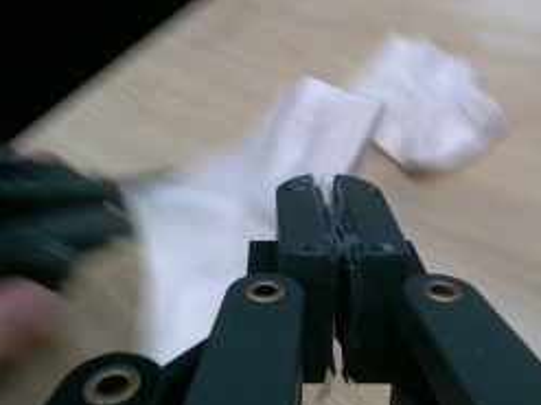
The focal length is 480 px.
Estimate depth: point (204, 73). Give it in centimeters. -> Maybe 42.3 centimeters.
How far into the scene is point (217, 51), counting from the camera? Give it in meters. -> It's roughly 0.443 meters from the lens.
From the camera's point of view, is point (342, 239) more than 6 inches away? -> No.
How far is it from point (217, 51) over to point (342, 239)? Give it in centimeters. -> Roughly 39.0 centimeters.
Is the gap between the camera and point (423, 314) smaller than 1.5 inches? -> No.
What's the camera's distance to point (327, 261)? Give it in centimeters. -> 7.8 centimeters, roughly.
